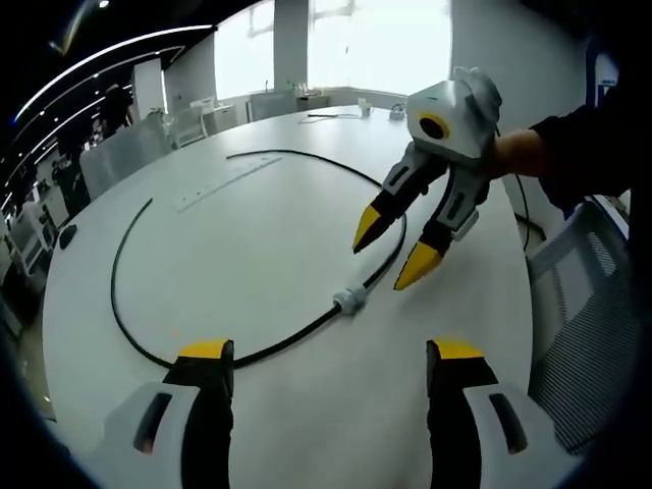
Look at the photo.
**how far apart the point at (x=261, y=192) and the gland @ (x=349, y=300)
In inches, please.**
10.8 in

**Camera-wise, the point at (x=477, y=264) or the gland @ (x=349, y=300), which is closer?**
The gland @ (x=349, y=300)

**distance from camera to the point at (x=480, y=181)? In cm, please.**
14.9 cm

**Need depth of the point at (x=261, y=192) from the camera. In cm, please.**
37.2 cm

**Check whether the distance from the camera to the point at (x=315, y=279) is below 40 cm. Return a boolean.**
True

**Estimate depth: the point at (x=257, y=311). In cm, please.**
19.7 cm

